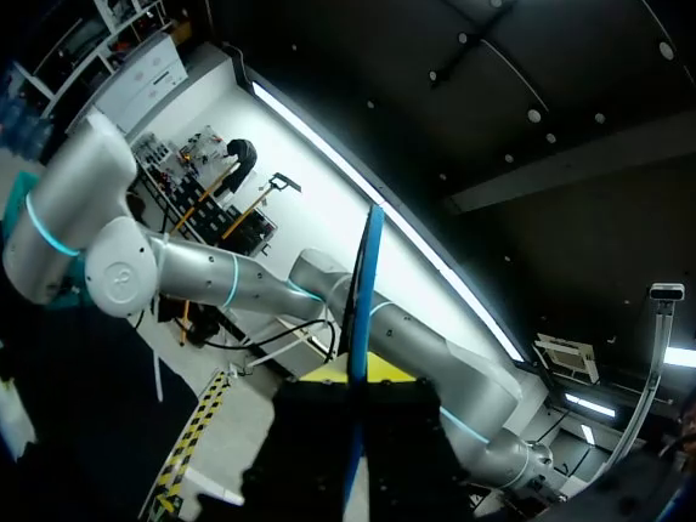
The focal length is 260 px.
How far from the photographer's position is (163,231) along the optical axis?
2.541 metres

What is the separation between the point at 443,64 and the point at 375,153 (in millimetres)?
1459

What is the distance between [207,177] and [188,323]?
178.1 cm

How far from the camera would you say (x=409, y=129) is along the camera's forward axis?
2698 millimetres

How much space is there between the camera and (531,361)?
138.46 inches

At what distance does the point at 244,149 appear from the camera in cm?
222.6

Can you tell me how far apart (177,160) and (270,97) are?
1.511 meters

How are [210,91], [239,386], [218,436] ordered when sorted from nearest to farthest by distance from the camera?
1. [218,436]
2. [239,386]
3. [210,91]

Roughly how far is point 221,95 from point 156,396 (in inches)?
157.41

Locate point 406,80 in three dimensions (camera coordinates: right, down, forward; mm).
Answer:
(590, -1879, 2131)

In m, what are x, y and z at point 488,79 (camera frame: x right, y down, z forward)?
(1.167, -1.537, 1.501)

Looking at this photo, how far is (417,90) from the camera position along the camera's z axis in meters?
2.146

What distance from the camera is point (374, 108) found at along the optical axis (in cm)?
279.9

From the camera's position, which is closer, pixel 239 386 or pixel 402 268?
pixel 239 386

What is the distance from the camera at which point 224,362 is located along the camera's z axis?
88.21 inches

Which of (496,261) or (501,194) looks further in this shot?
(496,261)

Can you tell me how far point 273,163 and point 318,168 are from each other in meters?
0.586

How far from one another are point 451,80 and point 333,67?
5.201 feet

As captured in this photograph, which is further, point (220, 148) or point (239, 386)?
point (220, 148)

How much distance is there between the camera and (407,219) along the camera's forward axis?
296.8 centimetres

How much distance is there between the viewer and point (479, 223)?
315.3cm

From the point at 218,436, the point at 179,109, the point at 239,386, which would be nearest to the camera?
the point at 218,436

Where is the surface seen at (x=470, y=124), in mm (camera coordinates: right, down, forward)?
(1190, -1347, 2042)
